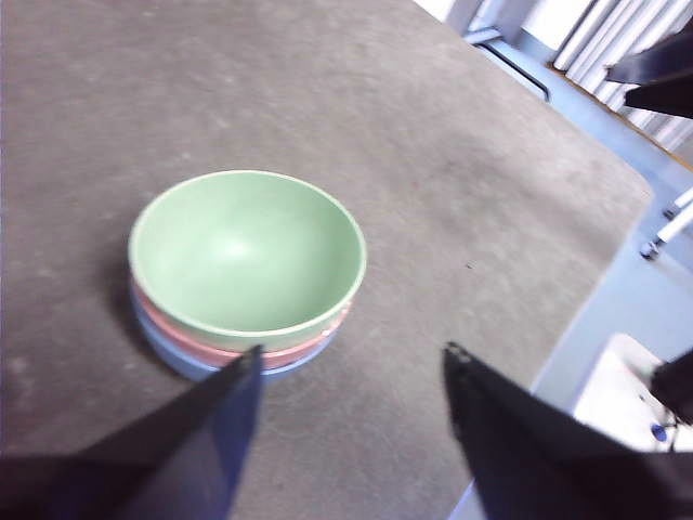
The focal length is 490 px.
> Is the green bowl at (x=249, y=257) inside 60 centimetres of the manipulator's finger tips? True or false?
true
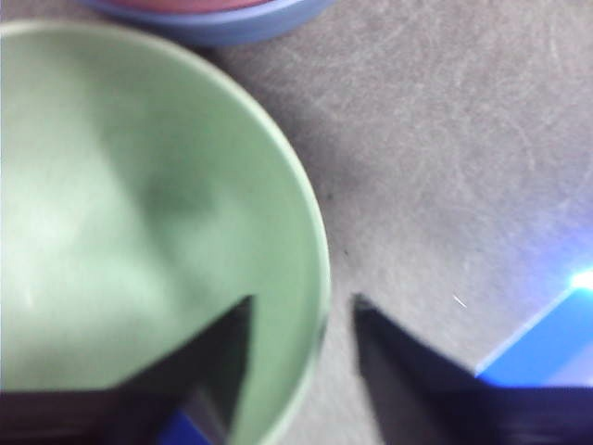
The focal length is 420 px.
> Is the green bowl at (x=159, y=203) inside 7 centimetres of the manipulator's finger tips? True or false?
false
